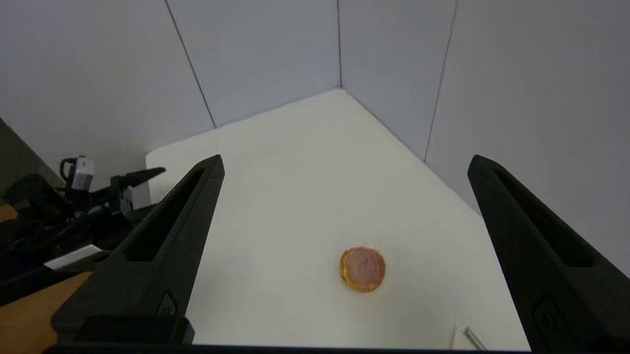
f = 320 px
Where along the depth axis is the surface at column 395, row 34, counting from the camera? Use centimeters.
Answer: 65.7
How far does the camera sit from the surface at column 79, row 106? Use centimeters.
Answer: 68.9
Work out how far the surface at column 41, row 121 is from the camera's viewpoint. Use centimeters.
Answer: 67.4
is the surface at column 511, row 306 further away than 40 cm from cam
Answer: yes
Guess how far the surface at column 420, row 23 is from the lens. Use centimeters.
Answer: 58.3
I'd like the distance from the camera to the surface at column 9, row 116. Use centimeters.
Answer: 64.3
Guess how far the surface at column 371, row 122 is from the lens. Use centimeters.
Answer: 91.3
